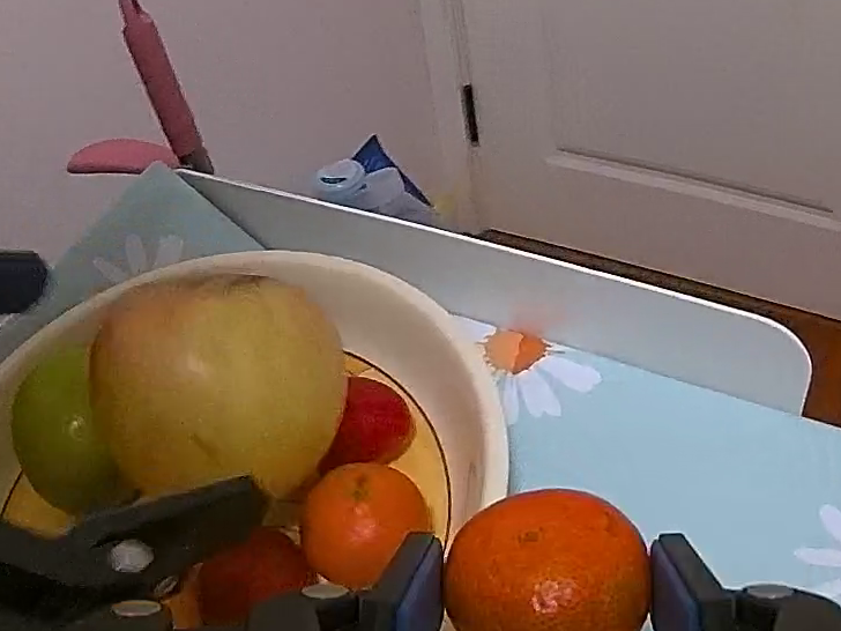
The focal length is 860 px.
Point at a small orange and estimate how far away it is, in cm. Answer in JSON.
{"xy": [362, 518], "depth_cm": 22.6}
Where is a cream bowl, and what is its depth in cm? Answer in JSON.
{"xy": [466, 379], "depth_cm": 26.0}
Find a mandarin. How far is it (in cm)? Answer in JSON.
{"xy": [546, 599], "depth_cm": 12.8}
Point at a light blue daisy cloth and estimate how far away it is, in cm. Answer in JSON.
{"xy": [760, 472], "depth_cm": 26.6}
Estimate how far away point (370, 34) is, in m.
1.193
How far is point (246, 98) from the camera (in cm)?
100.5
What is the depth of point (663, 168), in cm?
131.0
